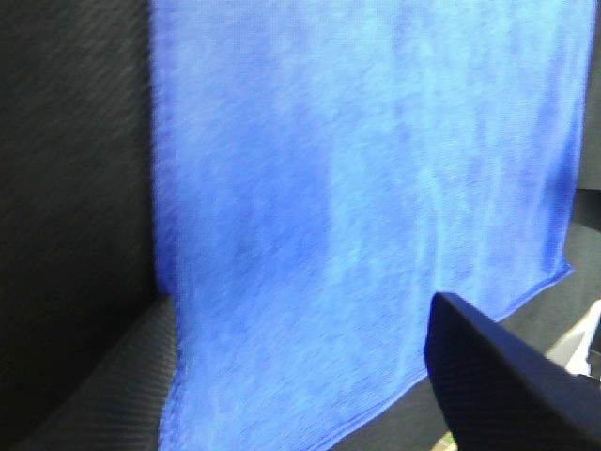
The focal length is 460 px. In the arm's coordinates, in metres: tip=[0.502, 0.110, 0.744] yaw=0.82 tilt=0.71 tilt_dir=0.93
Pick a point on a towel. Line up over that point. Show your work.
Towel: at (363, 157)
Where the gripper would land: (249, 295)
Gap right in the image: about 0.054 m
Gap up in the image: about 0.035 m
Image right, in the arm's axes = (cos(yaw), sin(yaw)) = (cos(0.82), sin(0.82)) = (0.682, 0.731)
Image up, in the arm's axes = (-sin(yaw), cos(yaw)) = (-0.731, 0.682)
Move = gap right * image right + gap up * image up = 0.054 * (0.682, 0.731) + 0.035 * (-0.731, 0.682) = (0.011, 0.063) m
Target = tip + move = (0.502, 0.110) + (0.011, 0.063) = (0.513, 0.173) m
Length of the move = sqrt(0.011^2 + 0.063^2) = 0.064 m
Lined up before moving (within 0.02 m)? 0.064 >= 0.02, so no
